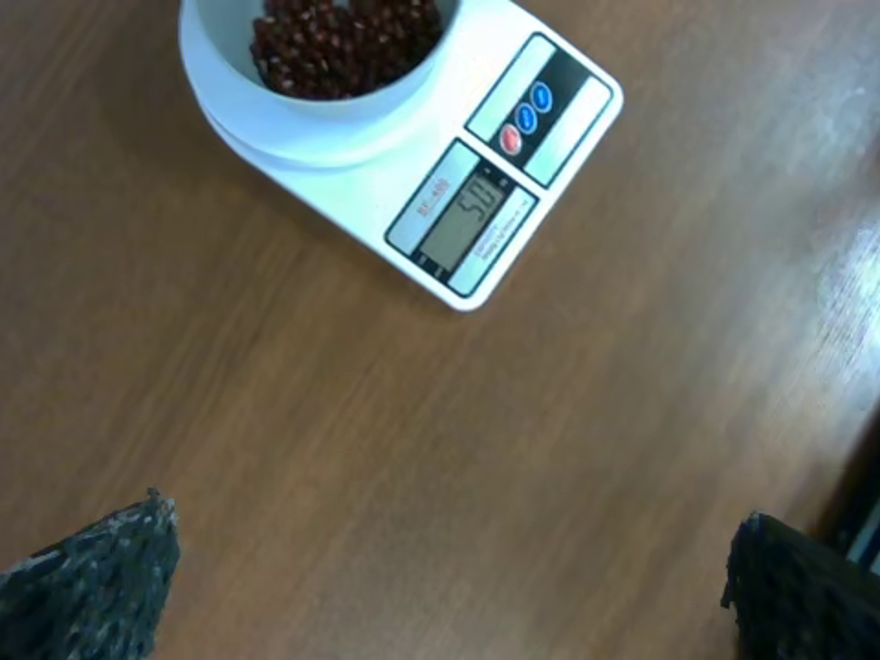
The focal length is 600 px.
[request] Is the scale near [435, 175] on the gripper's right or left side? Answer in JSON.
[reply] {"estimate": "left"}
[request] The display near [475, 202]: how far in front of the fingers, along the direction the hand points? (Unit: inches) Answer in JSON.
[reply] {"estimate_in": 9.6}
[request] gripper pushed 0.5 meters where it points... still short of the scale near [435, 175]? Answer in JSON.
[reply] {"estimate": false}
